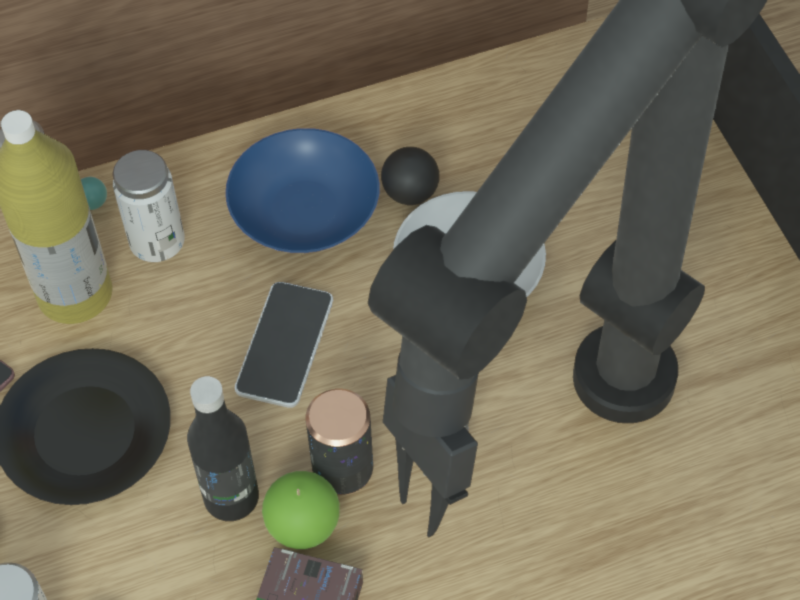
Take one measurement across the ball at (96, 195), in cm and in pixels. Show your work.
True size ≈ 3.5 cm
Opposite edges: (91, 177), (100, 206)
Size in pixels = √((100 - 91)² + (206 - 177)²) = 30 px
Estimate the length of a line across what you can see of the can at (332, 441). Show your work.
True size ≈ 6.3 cm
Opposite edges: (309, 443), (371, 440)
Size in pixels = √((371 - 309)² + (443 - 440)²) = 62 px
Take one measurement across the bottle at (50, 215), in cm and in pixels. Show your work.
True size ≈ 8.5 cm
Opposite edges: (9, 228), (87, 204)
Size in pixels = √((87 - 9)² + (228 - 204)²) = 82 px
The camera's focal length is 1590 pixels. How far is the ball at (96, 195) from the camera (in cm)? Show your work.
Depth = focal length × true size / size in pixels = 1590 × 3.5 / 30 = 185.5 cm
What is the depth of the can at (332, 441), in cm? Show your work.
Depth = focal length × true size / size in pixels = 1590 × 6.3 / 62 = 161.6 cm
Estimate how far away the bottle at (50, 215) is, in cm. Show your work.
Depth = focal length × true size / size in pixels = 1590 × 8.5 / 82 = 164.8 cm
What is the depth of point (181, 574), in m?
1.654
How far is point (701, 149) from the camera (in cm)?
136.9
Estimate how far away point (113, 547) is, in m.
1.671
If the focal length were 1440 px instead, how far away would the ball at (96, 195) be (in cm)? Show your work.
Depth = focal length × true size / size in pixels = 1440 × 3.5 / 30 = 168.0 cm
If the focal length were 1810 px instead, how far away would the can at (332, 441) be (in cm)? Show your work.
Depth = focal length × true size / size in pixels = 1810 × 6.3 / 62 = 183.9 cm
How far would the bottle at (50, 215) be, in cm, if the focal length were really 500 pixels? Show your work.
Depth = focal length × true size / size in pixels = 500 × 8.5 / 82 = 51.8 cm
